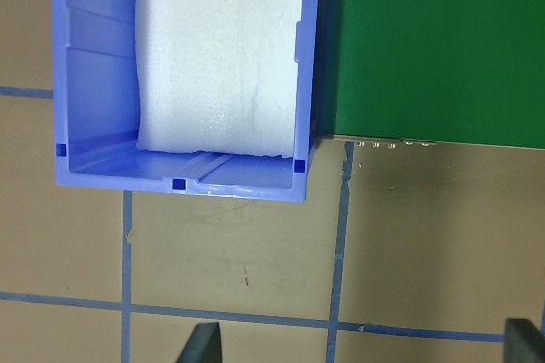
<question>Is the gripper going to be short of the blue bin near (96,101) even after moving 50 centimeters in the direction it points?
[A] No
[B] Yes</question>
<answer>A</answer>
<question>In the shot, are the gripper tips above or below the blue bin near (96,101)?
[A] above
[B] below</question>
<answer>B</answer>
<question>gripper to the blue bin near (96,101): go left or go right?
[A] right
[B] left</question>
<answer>B</answer>
